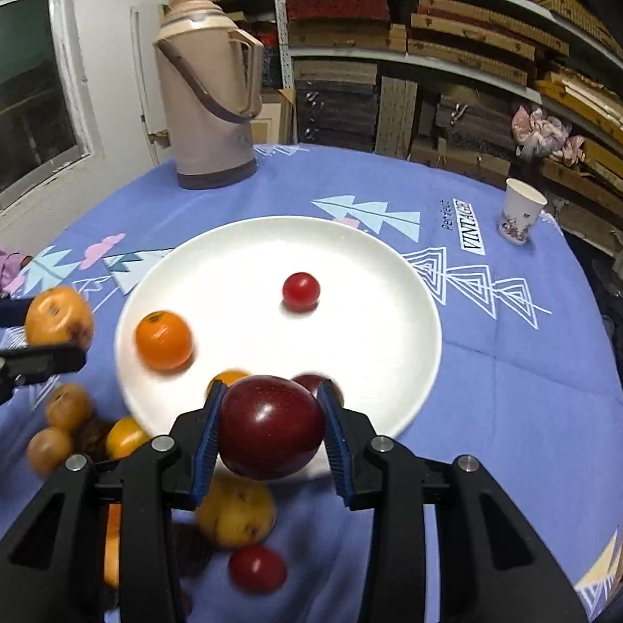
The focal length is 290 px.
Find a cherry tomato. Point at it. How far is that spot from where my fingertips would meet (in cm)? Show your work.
Where the fingertips would meet: at (273, 396), depth ≈ 12.9 cm
Cherry tomato: at (301, 289), depth ≈ 23.7 cm
Forward = object depth - fingertip depth = 23.7 - 12.9 = 10.8 cm
Right of the fingertips ≈ 2.4 cm
Down from the fingertips ≈ -5.8 cm
Distance = sqrt(forward^2 + right^2 + down^2) = sqrt(10.8^2 + 2.4^2 + (-5.8)^2) = 12.5 cm
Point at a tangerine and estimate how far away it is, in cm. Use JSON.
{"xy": [164, 341], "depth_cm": 19.8}
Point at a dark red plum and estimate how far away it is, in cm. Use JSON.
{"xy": [271, 431], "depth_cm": 8.8}
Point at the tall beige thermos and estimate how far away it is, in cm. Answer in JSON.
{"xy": [212, 96], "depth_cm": 36.0}
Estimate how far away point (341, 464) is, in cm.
7.4
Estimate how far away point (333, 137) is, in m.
1.20
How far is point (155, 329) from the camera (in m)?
0.20
